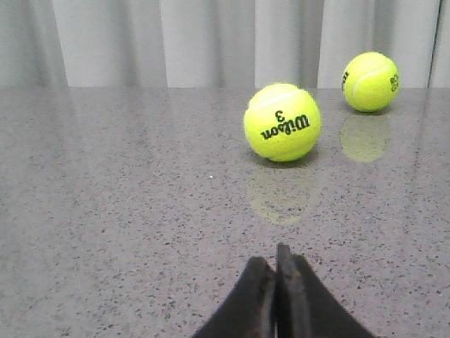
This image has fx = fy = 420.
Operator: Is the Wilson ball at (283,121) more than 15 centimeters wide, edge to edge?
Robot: No
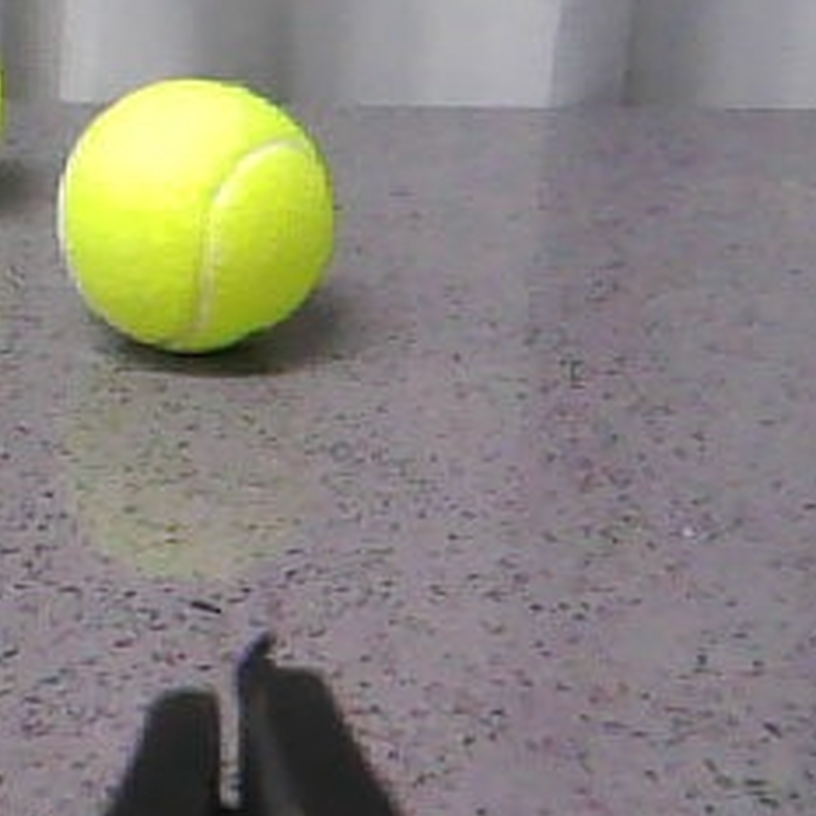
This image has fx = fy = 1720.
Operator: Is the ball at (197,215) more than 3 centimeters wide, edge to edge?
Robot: Yes
